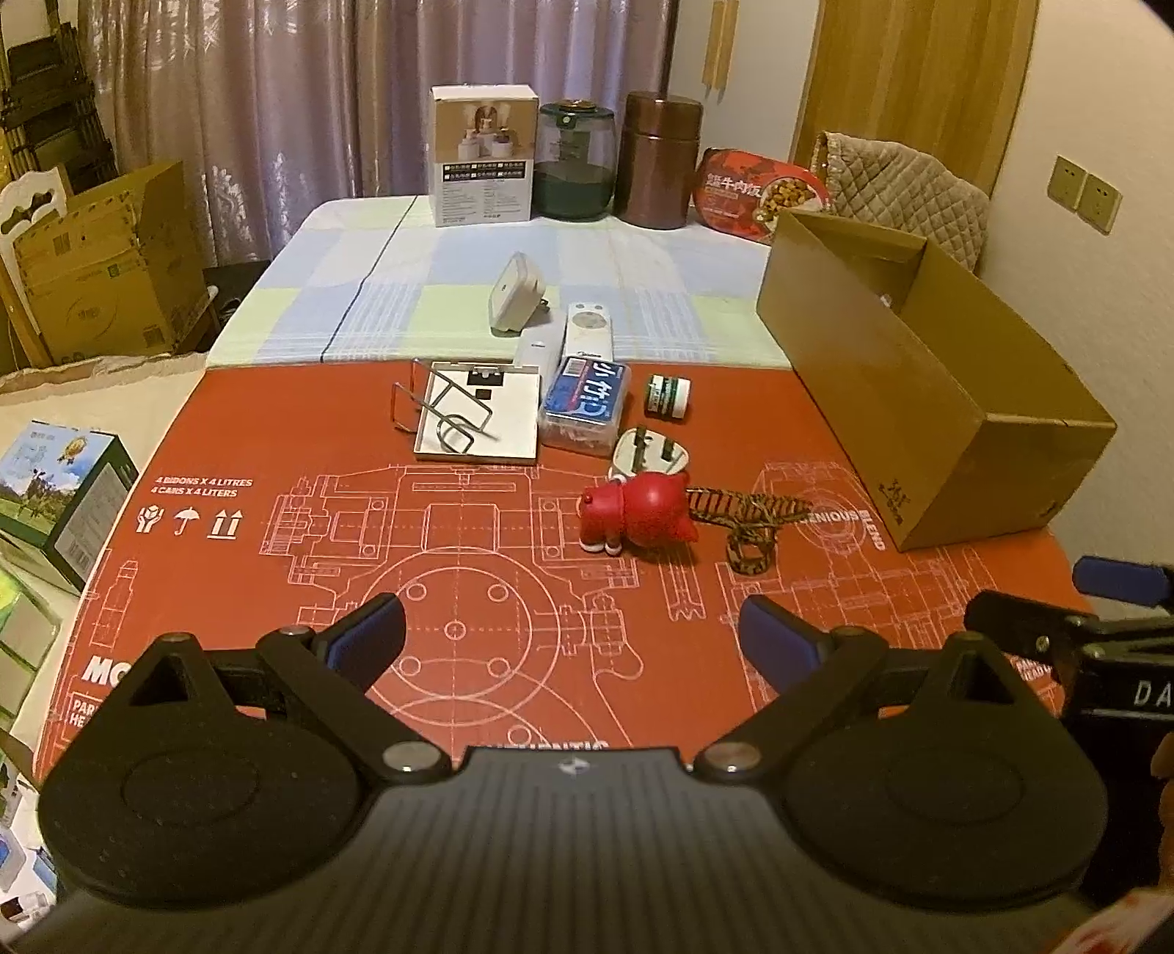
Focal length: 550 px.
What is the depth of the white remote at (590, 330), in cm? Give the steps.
Actual size ≈ 4.2 cm
Opposite edges: (566, 329), (612, 332)
Apparent size = √((612 − 566)² + (332 − 329)²) = 46 px
Depth = focal length × actual size ÷ apparent size = 550 × 4.2 ÷ 46 = 50.2 cm
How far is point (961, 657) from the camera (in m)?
0.074
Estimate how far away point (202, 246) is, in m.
1.454
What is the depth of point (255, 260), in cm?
154.8
